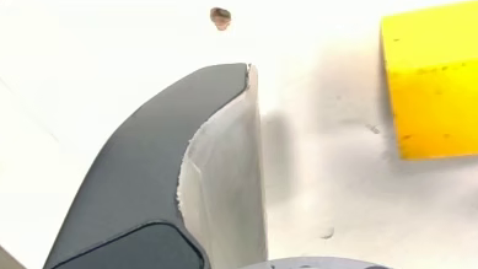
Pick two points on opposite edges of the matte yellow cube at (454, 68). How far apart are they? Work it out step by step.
Real span ≈ 5.5 cm
Edge pixels: (447, 4), (464, 154)
Span in the image = sqrt((464 - 447)^2 + (154 - 4)^2) = 151 px
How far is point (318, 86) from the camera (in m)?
0.212
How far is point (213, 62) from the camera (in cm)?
21.4
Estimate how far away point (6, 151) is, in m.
0.271
